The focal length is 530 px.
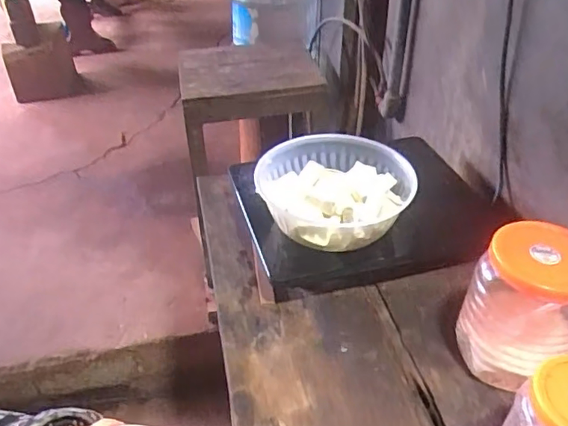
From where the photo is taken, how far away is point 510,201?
789 millimetres

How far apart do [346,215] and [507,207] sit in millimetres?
287

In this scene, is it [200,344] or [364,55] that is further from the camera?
[200,344]

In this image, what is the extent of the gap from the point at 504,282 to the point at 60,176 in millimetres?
2173

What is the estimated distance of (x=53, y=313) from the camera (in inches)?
64.17

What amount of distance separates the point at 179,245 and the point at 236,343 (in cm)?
116.9

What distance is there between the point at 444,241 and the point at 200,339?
2.934 ft

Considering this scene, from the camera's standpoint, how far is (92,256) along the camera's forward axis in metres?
1.852

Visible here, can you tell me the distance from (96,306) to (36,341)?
0.189 metres

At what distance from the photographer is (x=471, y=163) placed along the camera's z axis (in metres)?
0.891

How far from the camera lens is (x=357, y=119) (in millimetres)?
1239

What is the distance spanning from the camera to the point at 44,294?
1.677m

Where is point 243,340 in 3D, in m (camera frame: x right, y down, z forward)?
(-0.051, 0.159, 0.665)

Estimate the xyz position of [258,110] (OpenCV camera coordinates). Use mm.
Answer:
(-61, -250, 1297)

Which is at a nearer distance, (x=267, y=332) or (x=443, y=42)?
(x=267, y=332)

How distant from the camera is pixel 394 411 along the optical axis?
59.3cm

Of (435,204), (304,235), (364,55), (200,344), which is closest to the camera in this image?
(304,235)

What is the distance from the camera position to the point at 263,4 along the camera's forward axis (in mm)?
1598

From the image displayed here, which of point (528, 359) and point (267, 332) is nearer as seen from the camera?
point (528, 359)

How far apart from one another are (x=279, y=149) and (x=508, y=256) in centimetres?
35.1

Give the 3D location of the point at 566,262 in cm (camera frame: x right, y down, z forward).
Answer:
(28.5, 5.0, 54.3)

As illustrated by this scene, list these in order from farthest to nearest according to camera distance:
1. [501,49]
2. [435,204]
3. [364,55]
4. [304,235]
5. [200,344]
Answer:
[200,344], [364,55], [435,204], [501,49], [304,235]

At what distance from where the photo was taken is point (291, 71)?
1.388 m
